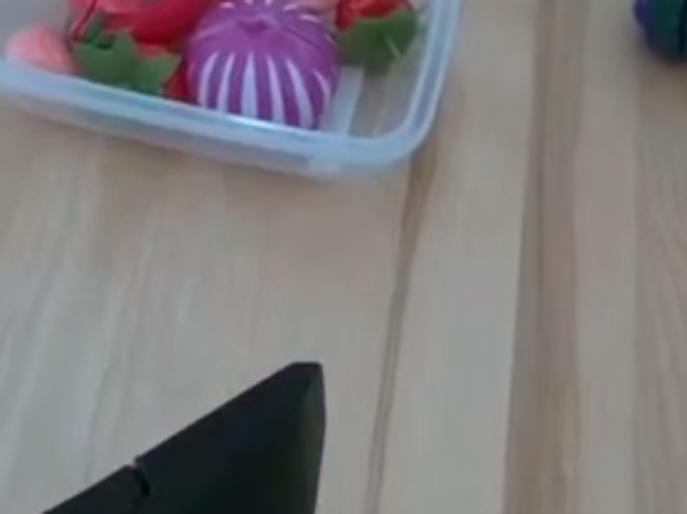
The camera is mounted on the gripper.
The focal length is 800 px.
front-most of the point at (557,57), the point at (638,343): the point at (638,343)
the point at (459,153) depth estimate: 32.2 cm
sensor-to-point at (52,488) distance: 27.0 cm
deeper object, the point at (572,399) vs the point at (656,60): the point at (656,60)
